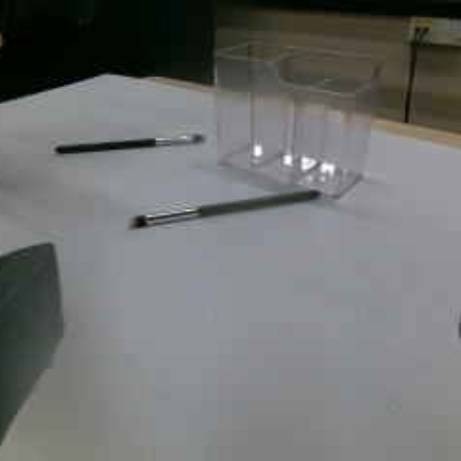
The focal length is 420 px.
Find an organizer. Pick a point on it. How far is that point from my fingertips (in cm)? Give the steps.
Where the fingertips would meet: pixel (257, 254), depth ≈ 11.2 cm
Organizer: pixel (296, 93), depth ≈ 31.6 cm
Ahead = object depth - fingertip depth = 31.6 - 11.2 = 20.4 cm
Right of the fingertips ≈ 4.6 cm
Down from the fingertips ≈ -11.0 cm
Total distance = √(ahead² + right² + down²) = √(20.4² + 4.6² + (-11.0)²) = 23.6 cm
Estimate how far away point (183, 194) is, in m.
0.35
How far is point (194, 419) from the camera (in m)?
0.18
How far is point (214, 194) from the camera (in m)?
0.35
